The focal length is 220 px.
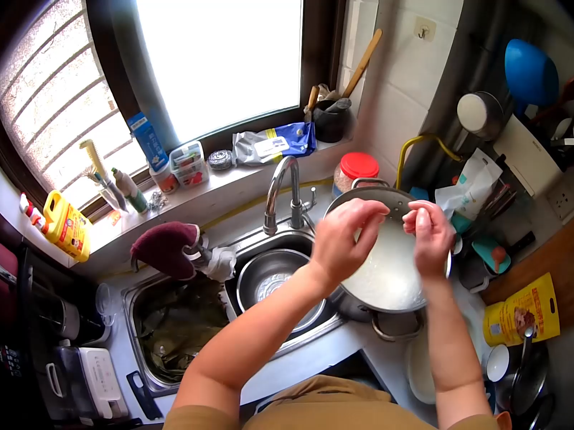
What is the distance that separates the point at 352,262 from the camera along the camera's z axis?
0.803 ft

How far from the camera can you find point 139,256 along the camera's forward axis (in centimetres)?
38.3

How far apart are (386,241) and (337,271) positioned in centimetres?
36.9

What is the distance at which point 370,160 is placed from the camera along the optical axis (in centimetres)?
60.3

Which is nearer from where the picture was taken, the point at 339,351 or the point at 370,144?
the point at 339,351

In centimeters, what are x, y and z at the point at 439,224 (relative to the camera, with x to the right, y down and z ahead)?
(20.2, 1.1, 24.3)

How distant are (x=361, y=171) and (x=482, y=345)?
0.708m

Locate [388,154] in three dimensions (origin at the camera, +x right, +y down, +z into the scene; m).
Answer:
(0.326, -0.200, 0.643)

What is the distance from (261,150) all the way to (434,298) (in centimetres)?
57.4

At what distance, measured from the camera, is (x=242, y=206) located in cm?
68.3

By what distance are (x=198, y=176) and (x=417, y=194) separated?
2.192 feet

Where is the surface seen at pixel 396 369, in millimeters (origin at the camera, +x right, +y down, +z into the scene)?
(284, 410, 424)

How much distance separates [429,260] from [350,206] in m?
0.134

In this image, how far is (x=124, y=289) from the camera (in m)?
0.574

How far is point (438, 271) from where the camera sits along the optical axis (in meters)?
0.247

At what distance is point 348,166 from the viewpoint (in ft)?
1.970

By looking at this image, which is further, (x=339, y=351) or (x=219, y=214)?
(x=219, y=214)

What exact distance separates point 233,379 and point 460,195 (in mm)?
638

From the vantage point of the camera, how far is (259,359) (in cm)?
24.6

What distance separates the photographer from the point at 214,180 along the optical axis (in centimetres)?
62.4
